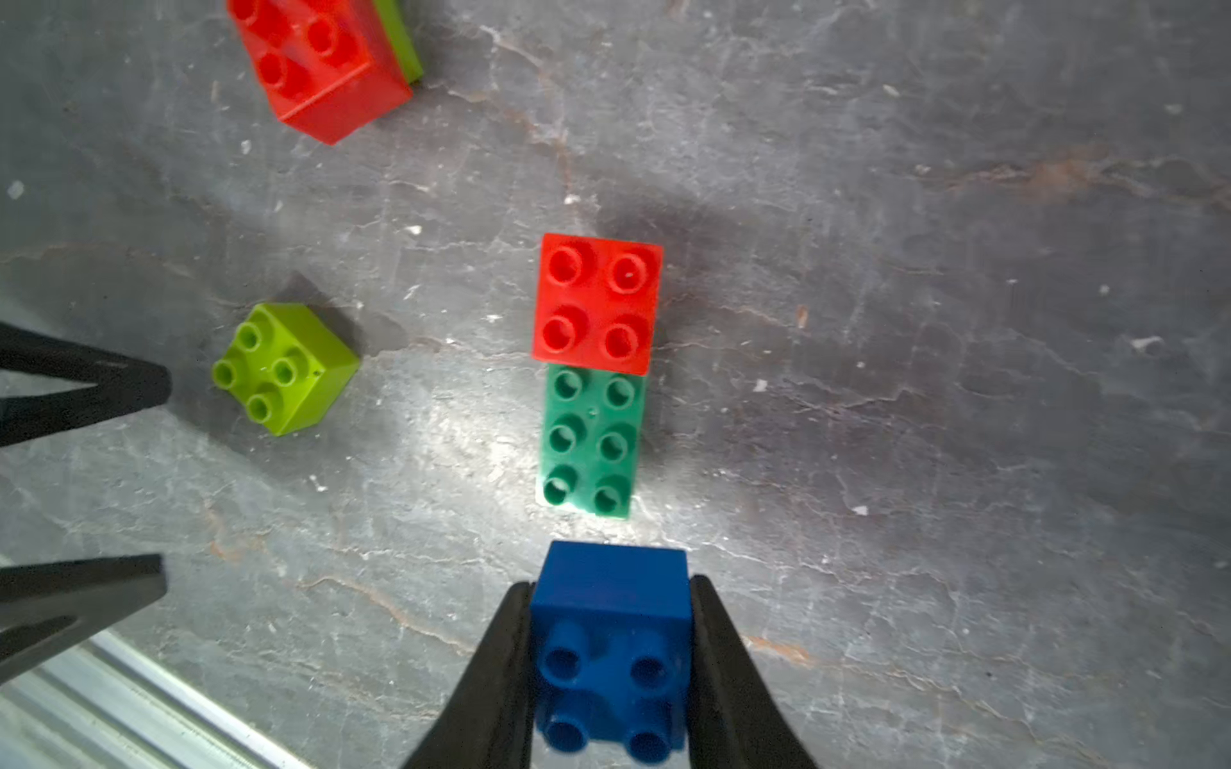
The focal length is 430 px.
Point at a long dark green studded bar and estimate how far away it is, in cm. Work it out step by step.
Location: (596, 402)
Opposite edges: (542, 435), (638, 447)
Size in the image = √((638 − 542)² + (447 − 435)²) = 97 px
True size ≈ 3.0 cm
Distance = focal length × true size ÷ size in the image = 430 × 3.0 ÷ 97 = 13.3 cm
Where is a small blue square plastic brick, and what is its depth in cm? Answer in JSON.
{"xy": [613, 599], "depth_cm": 8.6}
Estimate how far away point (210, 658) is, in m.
0.192
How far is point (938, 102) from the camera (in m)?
0.131
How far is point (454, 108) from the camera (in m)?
0.149
